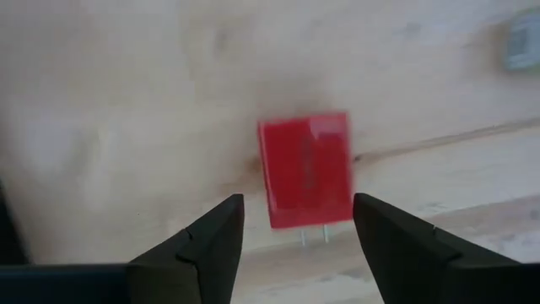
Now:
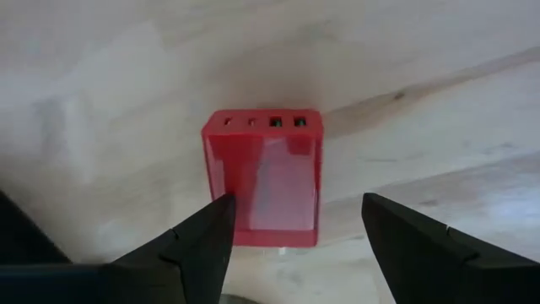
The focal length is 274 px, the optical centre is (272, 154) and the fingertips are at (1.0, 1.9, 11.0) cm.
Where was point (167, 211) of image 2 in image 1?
[162, 232]
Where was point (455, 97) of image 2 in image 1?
[397, 164]
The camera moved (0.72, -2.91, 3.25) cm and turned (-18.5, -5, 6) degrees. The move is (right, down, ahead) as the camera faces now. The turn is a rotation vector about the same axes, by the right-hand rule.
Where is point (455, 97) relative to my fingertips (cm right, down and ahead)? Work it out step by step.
Same point in image 1: (397, 164)
Lens distortion: small
Without the rotation = (397, 164) rotated by (18.5, 5, -6) degrees = (430, 56)
Disparity in y = 56 - 97 = -41 px
Pixels from centre = 56 - 154 = -98 px
Depth = (focal length * move down - pixels from centre * move ahead) / disparity = (274 * (-2.91) - (-98) * 3.25) / (-41) = (-797.34 - (-318.5)) / (-41) = -478.84 / (-41) = 11.7 cm
Right of the camera = (x - centre x) * depth / focal length = (455 - 272) * 11.7 / 274 = 7.8 cm
Down from the camera = (y - centre y) * depth / focal length = (97 - 154) * 11.7 / 274 = -2.4 cm
Offset = (right, down, depth) - fingertips = (7.8, -2.4, 11.7) - (1.0, 1.9, 11.0) = (6.8, -4.3, 0.7) cm
Between the fingers? no
